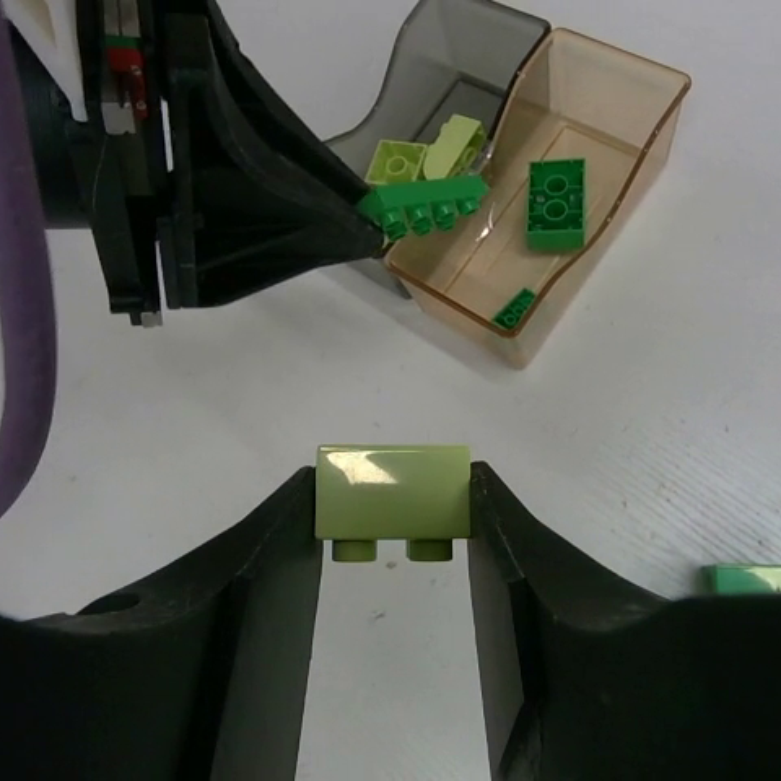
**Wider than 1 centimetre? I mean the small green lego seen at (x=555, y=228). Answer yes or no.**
yes

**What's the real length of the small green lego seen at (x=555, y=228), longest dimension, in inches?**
around 2.1 inches

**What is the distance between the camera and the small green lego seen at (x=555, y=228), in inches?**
around 14.0 inches

